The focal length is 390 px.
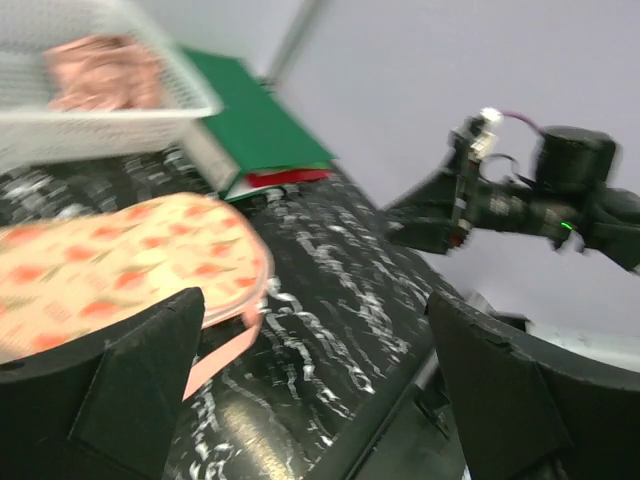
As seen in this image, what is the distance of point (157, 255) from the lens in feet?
1.412

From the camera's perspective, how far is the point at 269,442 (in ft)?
1.310

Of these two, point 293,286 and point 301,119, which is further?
point 301,119

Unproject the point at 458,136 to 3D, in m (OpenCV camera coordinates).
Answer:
(0.149, -0.117, 0.424)

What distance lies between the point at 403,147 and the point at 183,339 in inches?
32.02

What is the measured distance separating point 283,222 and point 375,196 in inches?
12.33

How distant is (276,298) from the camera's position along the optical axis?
1.728 feet

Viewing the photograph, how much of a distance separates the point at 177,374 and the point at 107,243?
342 mm

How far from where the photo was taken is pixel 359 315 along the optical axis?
1.966ft

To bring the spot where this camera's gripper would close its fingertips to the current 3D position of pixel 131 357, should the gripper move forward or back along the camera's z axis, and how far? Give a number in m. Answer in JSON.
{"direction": "back", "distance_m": 0.057}

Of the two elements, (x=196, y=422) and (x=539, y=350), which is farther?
(x=196, y=422)

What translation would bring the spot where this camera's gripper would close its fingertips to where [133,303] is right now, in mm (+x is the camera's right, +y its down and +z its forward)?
(-189, 41, 245)

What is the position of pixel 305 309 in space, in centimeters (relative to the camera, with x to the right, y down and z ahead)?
(-2.2, 9.2, 54.4)

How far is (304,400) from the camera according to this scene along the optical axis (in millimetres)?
454

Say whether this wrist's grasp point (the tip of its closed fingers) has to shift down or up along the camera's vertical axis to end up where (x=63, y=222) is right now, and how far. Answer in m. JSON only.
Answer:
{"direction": "up", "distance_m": 0.042}

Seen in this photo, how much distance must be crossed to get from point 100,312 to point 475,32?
0.773 m

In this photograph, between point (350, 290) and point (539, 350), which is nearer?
point (539, 350)

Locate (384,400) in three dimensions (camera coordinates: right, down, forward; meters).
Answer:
(0.085, 0.211, 0.522)

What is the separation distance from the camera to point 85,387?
75 millimetres

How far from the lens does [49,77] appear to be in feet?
1.772

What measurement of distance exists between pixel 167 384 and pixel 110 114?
40.2 cm

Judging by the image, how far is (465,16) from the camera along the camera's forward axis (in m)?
0.731

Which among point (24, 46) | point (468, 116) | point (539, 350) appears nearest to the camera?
point (539, 350)

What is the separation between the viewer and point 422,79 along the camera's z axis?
806 mm

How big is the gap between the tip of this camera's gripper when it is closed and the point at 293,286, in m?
0.413

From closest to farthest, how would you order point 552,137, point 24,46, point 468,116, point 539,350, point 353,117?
point 539,350 → point 552,137 → point 24,46 → point 468,116 → point 353,117

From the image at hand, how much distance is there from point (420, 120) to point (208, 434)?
0.718m
